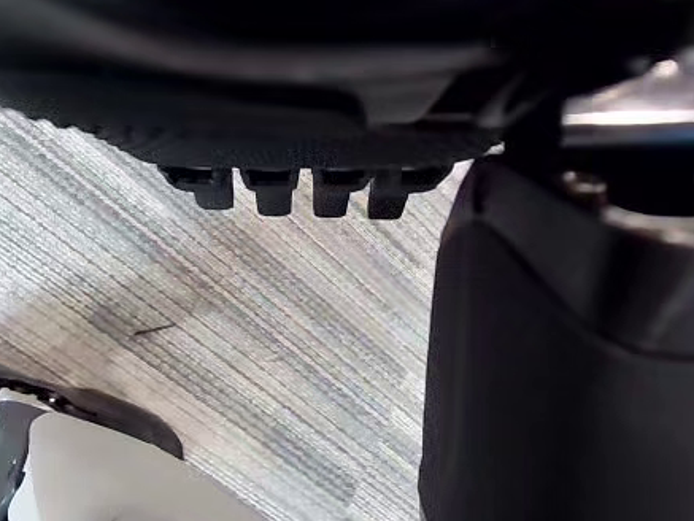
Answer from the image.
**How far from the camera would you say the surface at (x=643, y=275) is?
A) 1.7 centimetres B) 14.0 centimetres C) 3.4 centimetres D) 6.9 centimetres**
D

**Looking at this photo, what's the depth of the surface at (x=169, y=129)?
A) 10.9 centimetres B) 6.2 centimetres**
B

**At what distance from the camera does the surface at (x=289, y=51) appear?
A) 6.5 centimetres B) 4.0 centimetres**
A

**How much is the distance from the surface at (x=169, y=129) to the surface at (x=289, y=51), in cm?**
2.0 centimetres

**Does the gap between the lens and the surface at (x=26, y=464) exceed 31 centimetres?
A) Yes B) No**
B

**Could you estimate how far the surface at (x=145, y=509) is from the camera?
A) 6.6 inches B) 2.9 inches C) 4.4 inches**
A

